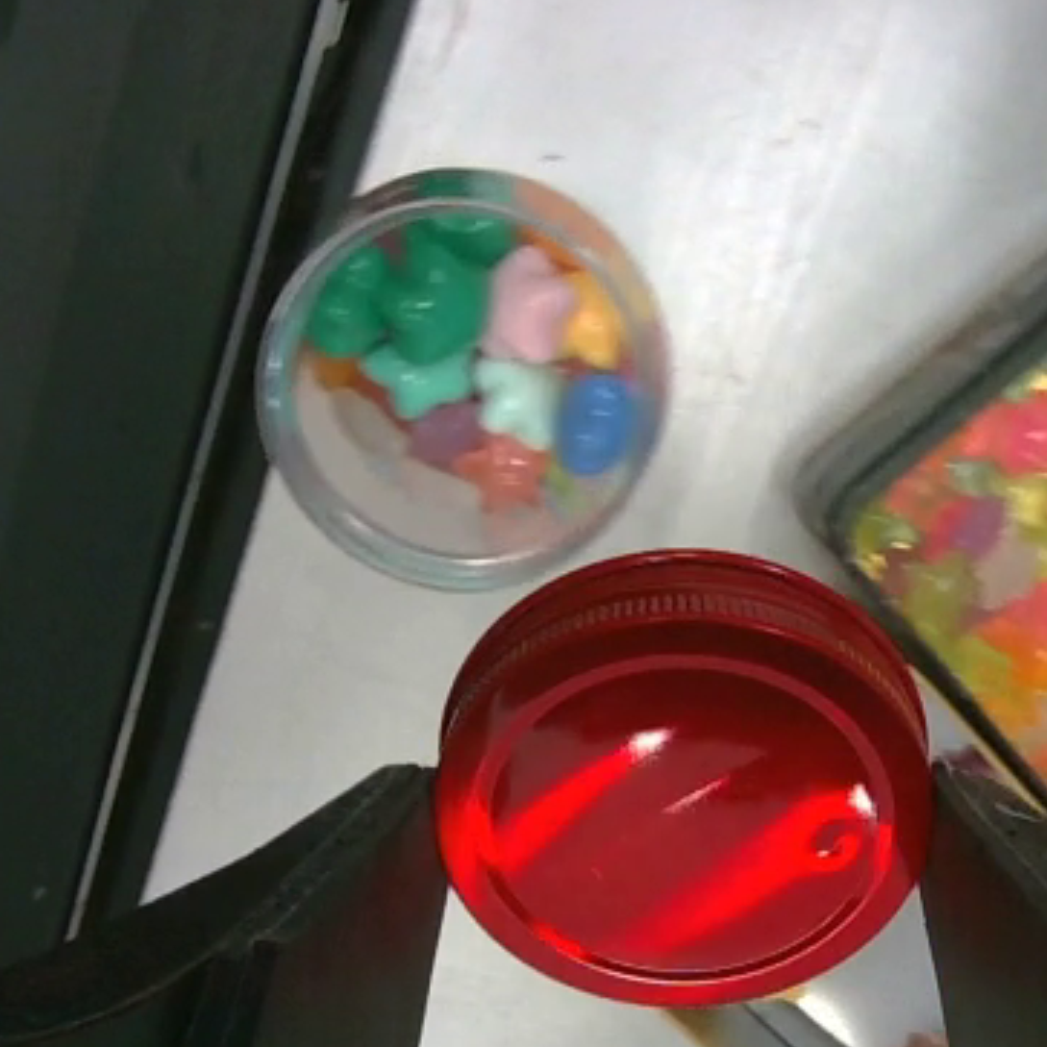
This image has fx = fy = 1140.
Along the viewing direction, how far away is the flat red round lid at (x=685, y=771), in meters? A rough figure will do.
0.13 meters
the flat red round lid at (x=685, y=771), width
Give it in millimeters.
59 millimeters
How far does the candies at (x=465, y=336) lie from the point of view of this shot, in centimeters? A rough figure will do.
23 centimeters
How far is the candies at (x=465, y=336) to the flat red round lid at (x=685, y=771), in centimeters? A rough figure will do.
13 centimeters
